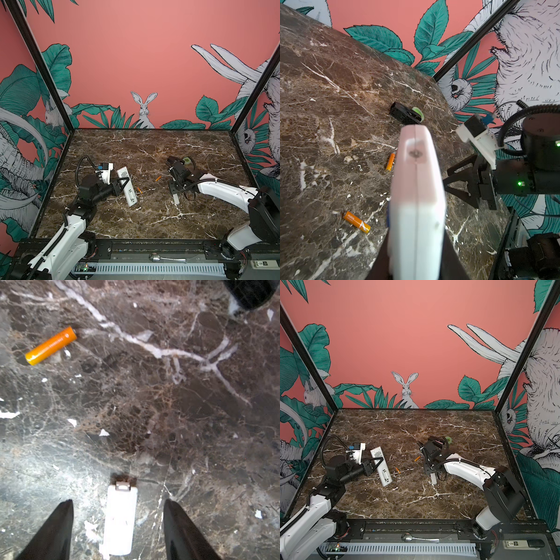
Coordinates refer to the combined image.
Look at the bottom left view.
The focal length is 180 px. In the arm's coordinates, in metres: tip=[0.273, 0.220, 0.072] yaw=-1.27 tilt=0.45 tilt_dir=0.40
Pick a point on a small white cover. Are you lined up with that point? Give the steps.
Small white cover: at (120, 520)
Where the gripper would land: (118, 470)
Offset right in the image ≈ 0.001 m
Offset up in the image ≈ -0.038 m
Image right, in the arm's axes = (cos(yaw), sin(yaw)) = (cos(-1.27), sin(-1.27)) = (0.296, -0.955)
Image up, in the arm's axes = (-sin(yaw), cos(yaw)) = (0.955, 0.296)
Move = offset right * image right + offset up * image up = 0.001 * (0.296, -0.955) + (-0.038) * (0.955, 0.296) = (-0.036, -0.012) m
New position = tip + move = (0.273, 0.220) + (-0.036, -0.012) = (0.237, 0.208) m
Length of the move = sqrt((-0.036)^2 + (-0.012)^2) = 0.038 m
Lined up (within 0.02 m)? 0.038 >= 0.02, so no
